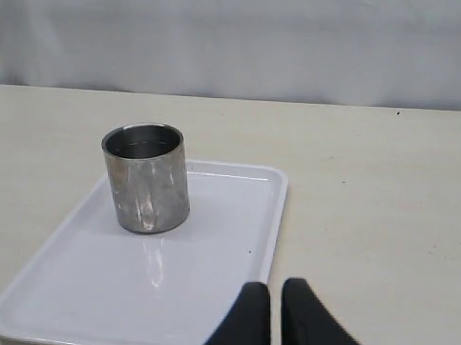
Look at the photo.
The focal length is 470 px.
Planning a pinch grasp on the cup: how wide is it, in millimetres? Roughly is fine. -> Approx. 67 mm
